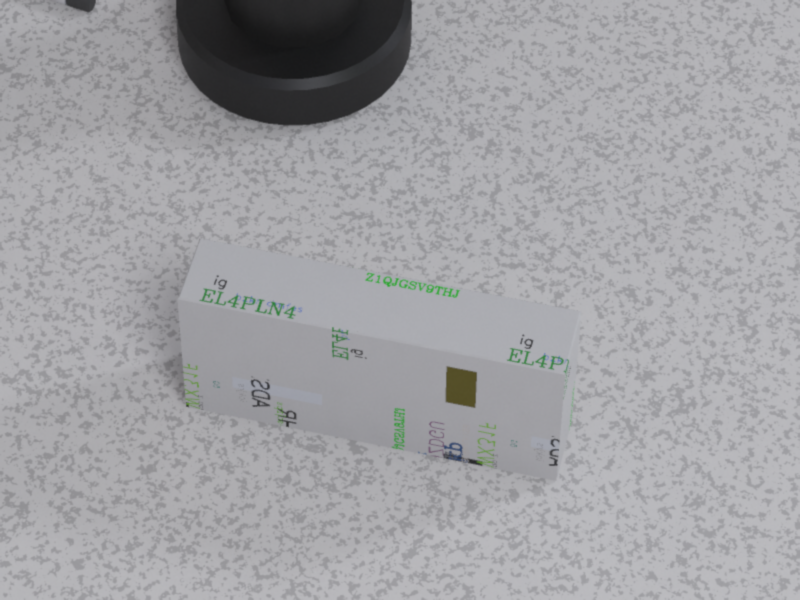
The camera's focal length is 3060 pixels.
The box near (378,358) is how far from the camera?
Approx. 5 ft.
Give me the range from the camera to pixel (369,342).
Approx. 5 ft.
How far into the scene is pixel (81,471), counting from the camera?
Approx. 5 ft.
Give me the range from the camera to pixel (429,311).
Approx. 5 ft.
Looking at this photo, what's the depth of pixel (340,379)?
Approx. 5 ft.
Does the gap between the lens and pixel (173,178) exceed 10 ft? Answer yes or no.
No.
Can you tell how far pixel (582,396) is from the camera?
Approx. 5 ft.
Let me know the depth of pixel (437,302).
Approx. 5 ft.
